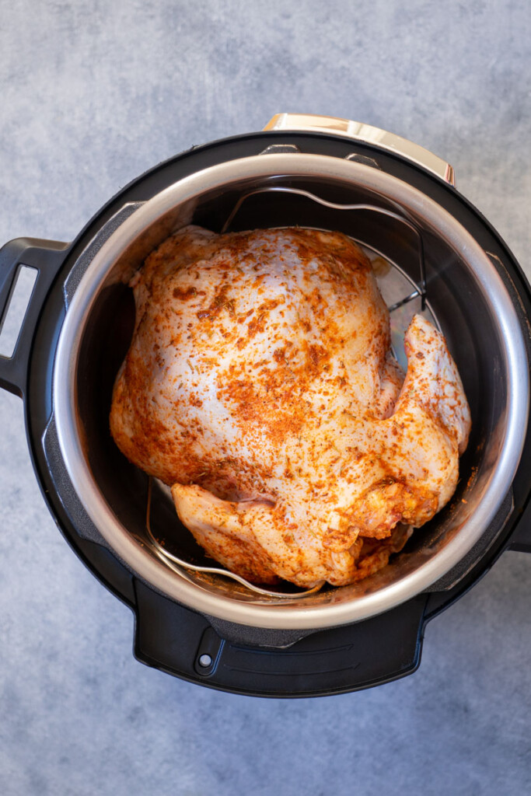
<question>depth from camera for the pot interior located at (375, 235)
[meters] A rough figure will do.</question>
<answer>0.50 meters</answer>
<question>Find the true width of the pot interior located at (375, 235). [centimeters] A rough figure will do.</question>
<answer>21 centimeters</answer>
